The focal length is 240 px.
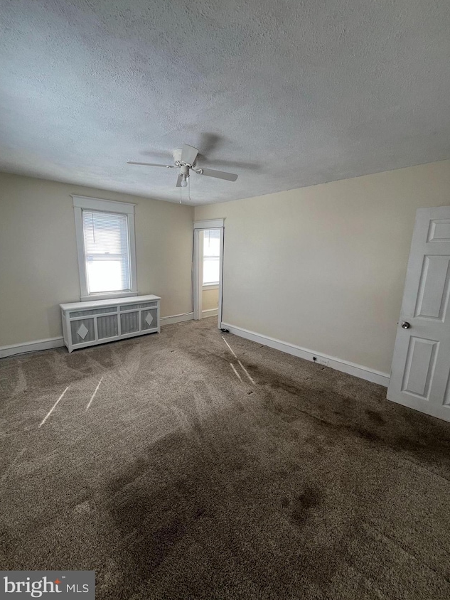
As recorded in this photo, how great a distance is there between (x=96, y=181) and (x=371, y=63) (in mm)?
3578

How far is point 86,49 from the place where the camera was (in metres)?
1.20

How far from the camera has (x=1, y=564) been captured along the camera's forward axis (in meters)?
1.19

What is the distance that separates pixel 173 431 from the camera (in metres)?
2.17

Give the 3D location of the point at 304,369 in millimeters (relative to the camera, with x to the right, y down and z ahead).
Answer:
(1130, 986, 3418)

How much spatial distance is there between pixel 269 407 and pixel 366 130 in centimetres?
263

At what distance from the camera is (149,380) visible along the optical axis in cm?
300

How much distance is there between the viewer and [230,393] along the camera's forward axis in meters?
2.79

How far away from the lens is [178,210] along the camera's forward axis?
5068 millimetres

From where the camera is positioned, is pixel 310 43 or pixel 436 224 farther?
pixel 436 224

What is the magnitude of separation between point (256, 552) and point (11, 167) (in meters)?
4.48

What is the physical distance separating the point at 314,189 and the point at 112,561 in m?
4.05

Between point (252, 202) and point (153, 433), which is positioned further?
point (252, 202)

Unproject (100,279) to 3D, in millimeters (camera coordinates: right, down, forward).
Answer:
(-2244, -363, 4326)

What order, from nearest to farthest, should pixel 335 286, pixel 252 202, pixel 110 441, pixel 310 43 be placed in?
pixel 310 43 < pixel 110 441 < pixel 335 286 < pixel 252 202

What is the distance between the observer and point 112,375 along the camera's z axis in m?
3.10

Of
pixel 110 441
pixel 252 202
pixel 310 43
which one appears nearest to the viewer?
pixel 310 43

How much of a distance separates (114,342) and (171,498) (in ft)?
10.2

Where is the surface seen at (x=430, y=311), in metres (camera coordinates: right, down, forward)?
(2.07, 0.12, 2.43)

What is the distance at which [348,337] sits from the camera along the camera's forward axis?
327 cm

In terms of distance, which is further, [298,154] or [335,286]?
[335,286]

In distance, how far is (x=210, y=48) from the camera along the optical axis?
1.18 meters

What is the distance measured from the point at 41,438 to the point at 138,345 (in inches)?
82.8
